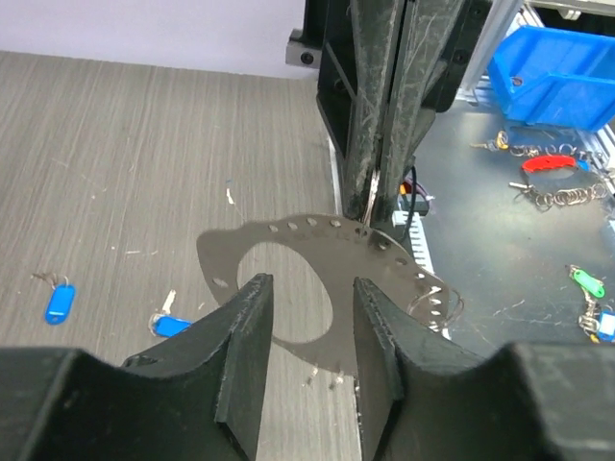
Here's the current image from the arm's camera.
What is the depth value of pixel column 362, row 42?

Somewhere near 5.0 in.

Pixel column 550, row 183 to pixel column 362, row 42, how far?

~27.4 in

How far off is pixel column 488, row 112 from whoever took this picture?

I'd say 31.1 in.

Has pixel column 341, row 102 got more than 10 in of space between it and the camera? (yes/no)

no

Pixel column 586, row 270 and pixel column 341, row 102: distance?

That's roughly 23.6 in.

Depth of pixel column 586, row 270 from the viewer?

Maybe 23.8 in.

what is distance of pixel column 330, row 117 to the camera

Its depth is about 6.8 in.

